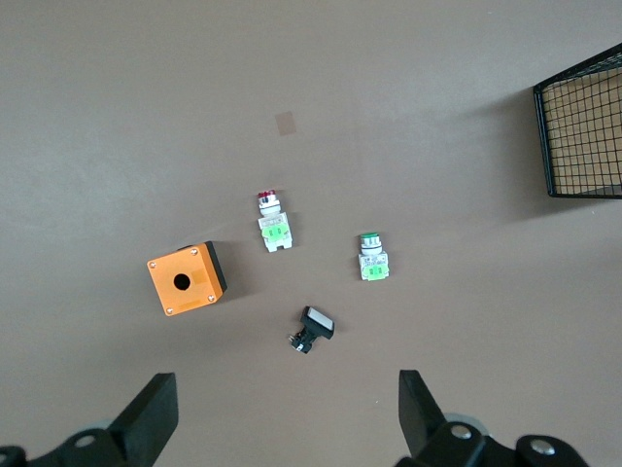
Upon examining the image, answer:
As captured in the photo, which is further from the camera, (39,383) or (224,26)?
(39,383)

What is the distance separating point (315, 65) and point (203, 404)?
52.1 cm

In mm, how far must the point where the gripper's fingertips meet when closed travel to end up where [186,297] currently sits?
355

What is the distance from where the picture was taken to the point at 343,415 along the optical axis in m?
0.578

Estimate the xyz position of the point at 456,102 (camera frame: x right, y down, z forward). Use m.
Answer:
(0.195, -0.185, 0.514)

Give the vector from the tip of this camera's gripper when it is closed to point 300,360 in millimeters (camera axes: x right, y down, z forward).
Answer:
(-10, 122, 400)

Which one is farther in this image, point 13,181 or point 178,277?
point 13,181

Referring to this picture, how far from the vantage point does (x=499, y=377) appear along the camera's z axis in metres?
0.569

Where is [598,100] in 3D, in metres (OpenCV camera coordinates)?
(0.371, -0.179, 0.488)

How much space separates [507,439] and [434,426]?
59.9 cm

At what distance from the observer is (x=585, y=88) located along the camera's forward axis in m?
0.484

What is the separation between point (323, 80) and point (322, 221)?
0.192 meters

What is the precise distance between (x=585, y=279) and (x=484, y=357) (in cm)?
18.6

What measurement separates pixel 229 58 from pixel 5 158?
1.128ft

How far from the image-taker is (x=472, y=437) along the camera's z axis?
0.101 metres

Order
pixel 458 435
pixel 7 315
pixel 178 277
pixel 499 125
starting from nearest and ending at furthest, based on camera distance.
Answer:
pixel 458 435, pixel 178 277, pixel 499 125, pixel 7 315

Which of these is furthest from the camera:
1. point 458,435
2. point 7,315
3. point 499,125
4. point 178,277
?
point 7,315

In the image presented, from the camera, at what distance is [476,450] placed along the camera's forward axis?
97mm

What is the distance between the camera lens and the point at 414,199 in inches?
20.95

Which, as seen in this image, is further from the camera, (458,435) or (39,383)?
(39,383)

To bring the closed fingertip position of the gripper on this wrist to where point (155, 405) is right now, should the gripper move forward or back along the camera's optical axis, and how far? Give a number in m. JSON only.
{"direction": "back", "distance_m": 0.035}

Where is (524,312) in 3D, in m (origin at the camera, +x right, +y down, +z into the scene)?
(0.312, 0.111, 0.555)

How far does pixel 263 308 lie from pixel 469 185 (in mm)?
344

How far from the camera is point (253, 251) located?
0.542 m

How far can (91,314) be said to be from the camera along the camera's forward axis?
21.79 inches

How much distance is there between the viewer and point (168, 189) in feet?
1.734

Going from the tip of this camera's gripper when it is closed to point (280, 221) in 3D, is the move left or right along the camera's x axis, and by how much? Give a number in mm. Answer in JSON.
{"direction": "left", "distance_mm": 35}
